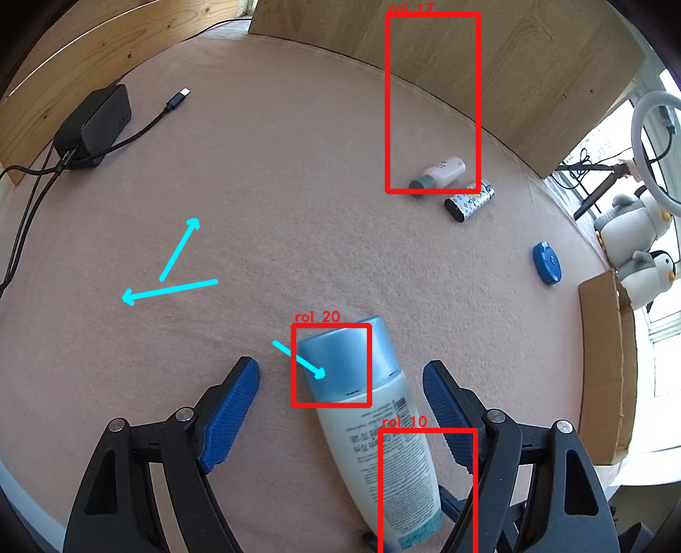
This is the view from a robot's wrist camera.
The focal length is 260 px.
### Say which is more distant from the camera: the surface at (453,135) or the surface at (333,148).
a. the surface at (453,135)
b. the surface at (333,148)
a.

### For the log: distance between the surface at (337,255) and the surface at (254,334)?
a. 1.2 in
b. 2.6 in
b.

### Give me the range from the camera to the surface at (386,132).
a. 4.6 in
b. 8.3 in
b.

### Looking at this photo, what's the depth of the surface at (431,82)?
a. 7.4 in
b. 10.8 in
b.

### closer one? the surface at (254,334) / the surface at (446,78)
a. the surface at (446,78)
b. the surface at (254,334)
b.

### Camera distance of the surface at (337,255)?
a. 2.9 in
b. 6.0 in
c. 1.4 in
b.

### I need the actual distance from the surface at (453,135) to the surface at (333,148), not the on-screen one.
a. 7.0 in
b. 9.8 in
a.

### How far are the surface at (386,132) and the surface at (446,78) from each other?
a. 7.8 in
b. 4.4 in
a.

